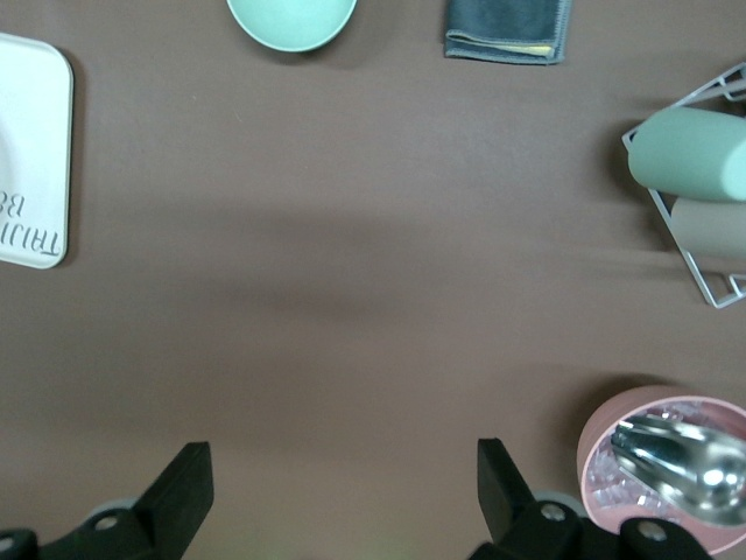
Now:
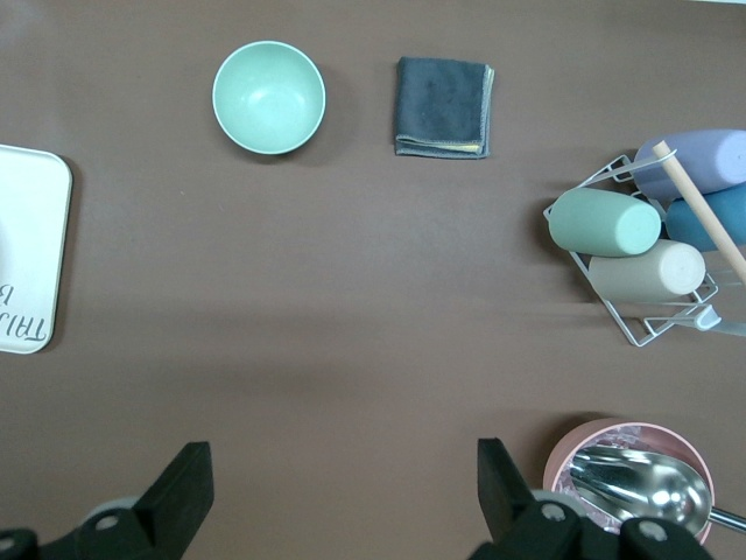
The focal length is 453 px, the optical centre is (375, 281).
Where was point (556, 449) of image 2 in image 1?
[598, 414]
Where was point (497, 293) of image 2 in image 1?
[551, 233]
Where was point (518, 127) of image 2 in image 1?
[605, 23]
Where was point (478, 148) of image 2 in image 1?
[549, 51]
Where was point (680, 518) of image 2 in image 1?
[732, 502]
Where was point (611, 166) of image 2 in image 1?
[724, 78]
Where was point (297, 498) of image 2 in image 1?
[315, 432]
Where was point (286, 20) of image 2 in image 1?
out of view
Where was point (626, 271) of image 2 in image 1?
[720, 219]
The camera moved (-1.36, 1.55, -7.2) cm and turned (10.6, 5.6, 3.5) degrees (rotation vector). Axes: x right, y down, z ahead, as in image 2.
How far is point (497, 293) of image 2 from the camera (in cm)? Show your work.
In image 1: (551, 233)
Lens distortion: small
With the camera's turn undone = (551, 233) rotated by (-10.6, -5.6, -3.5) degrees = (500, 308)
Shift in y = 308 - 293 = 15 px
Pixels from centre = 308 - 281 = 27 px
Depth = (focal length * move down - pixels from centre * move ahead) / shift = (453 * 1.55 - 27 * (-7.2)) / 15 = (702.15 - (-194.4)) / 15 = 896.55 / 15 = 59.8 cm
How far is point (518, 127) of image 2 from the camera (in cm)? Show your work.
In image 1: (605, 23)
Lens distortion: small
With the camera's turn undone = (605, 23) rotated by (-10.6, -5.6, -3.5) degrees = (524, 122)
Shift in x = 524 - 518 = 6 px, too small to triangulate
Estimated depth ~ 59.7 cm
